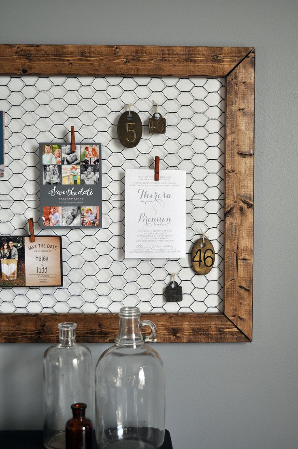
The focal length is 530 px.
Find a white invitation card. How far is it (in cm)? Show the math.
Pixel: (154, 214)
Opposite edges: (154, 171), (154, 256)
Apparent size = 256 - 171 = 85 px
Real size ~ 17.5 cm
Depth = focal length * real size / apparent size = 530 * 17.5 / 85 = 109.1 cm
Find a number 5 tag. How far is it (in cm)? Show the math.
Pixel: (129, 129)
Opposite edges: (129, 111), (129, 148)
Apparent size = 148 - 111 = 37 px
Real size ~ 7.5 cm
Depth = focal length * real size / apparent size = 530 * 7.5 / 37 = 107.4 cm
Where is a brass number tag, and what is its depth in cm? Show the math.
Pixel: (203, 256)
Opposite edges: (202, 274), (205, 237)
Apparent size = sqrt((205 - 202)**2 + (274 - 237)**2) = 37 px
Real size ~ 7.5 cm
Depth = focal length * real size / apparent size = 530 * 7.5 / 37 = 107.4 cm
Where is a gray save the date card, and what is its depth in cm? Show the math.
Pixel: (71, 185)
Opposite edges: (69, 144), (71, 227)
Apparent size = sqrt((71 - 69)**2 + (227 - 144)**2) = 83 px
Real size ~ 17.1 cm
Depth = focal length * real size / apparent size = 530 * 17.1 / 83 = 109.2 cm
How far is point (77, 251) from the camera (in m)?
1.103
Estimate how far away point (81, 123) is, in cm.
109.5
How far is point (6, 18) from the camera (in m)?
1.088
